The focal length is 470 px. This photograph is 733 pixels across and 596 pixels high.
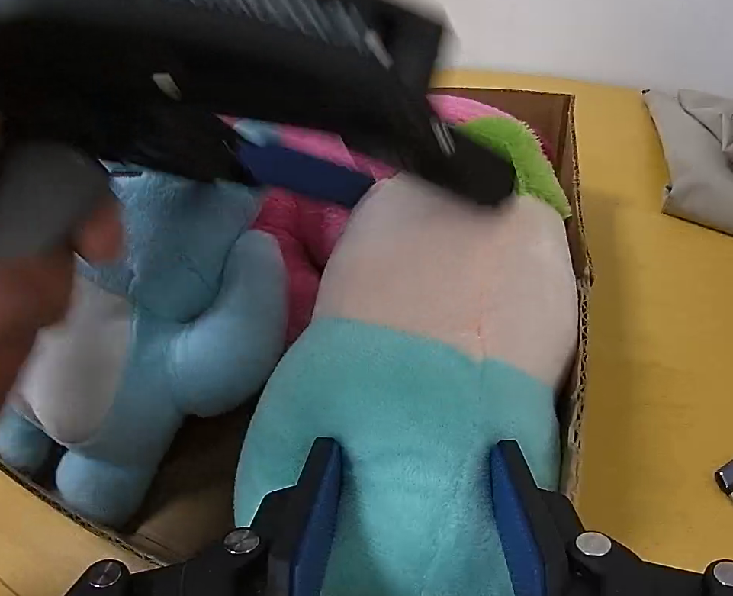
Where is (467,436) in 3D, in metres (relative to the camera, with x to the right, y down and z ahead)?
(0.025, 0.035, 0.113)

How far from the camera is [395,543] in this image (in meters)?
0.103

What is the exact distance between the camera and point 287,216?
0.748 feet

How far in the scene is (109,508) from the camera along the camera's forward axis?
0.173 meters

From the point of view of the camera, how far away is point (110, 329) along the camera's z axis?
170mm

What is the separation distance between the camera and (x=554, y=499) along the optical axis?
0.282ft

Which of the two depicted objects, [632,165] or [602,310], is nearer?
[602,310]

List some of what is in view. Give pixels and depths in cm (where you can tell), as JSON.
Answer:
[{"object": "yellow table", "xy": [685, 301], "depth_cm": 25.5}, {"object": "cardboard box", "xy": [574, 171]}, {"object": "light-blue plush", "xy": [191, 301], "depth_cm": 18.5}]

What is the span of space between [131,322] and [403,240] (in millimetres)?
116

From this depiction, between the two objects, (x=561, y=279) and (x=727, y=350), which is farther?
(x=727, y=350)

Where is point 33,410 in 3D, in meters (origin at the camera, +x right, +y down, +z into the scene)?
(-0.149, 0.046, 0.165)

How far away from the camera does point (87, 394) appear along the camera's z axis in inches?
6.41

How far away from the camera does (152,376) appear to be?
17.9cm

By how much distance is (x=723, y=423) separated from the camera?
187 millimetres

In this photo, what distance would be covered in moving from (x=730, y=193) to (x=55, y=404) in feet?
1.538

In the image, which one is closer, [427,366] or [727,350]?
[427,366]

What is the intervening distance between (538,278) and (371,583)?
99 millimetres

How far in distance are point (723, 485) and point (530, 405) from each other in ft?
0.450
